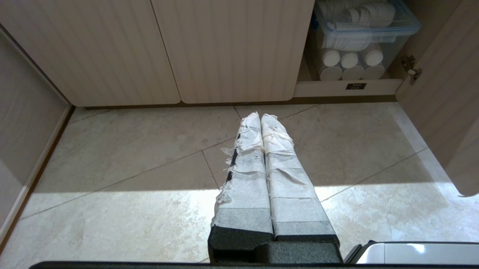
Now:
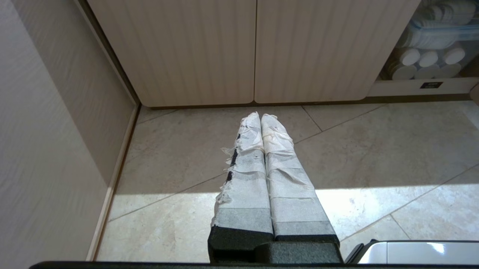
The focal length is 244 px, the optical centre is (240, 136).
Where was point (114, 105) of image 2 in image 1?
[35, 104]
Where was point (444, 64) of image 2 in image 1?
[366, 65]
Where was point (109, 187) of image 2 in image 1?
[24, 186]
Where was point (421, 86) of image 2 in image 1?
[346, 87]
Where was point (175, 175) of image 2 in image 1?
[96, 174]
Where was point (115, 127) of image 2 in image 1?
[36, 127]
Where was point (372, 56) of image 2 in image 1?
[284, 57]
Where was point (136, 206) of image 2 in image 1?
[51, 204]
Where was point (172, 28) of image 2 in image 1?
[76, 29]
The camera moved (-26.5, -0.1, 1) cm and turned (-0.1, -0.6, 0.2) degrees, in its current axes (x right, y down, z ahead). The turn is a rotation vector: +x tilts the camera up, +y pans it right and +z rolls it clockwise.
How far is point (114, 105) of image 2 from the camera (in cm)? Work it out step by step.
In image 1: (35, 104)
Lens distortion: small
With the camera's turn undone = (35, 104) rotated by (0.1, 0.6, -0.2) degrees = (39, 105)
Disparity in x = 39 - 114 = -75 px
Pixels from centre = 39 - 240 = -201 px
Depth = (focal length * move right - pixels from centre * move ahead) / disparity = (244 * (-26.5) - (-201) * 1) / (-75) = (-6466 - (-201)) / (-75) = -6265 / (-75) = 83.5 cm
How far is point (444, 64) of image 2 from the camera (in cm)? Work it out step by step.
In image 1: (366, 65)
Lens distortion: small
With the camera's turn undone = (366, 65) rotated by (0.1, 0.6, -0.2) degrees = (369, 64)
Disparity in x = 369 - 444 = -75 px
Pixels from centre = 369 - 240 = 129 px
Depth = (focal length * move right - pixels from centre * move ahead) / disparity = (244 * (-26.5) - 129 * 1) / (-75) = (-6466 - 129) / (-75) = -6595 / (-75) = 87.9 cm
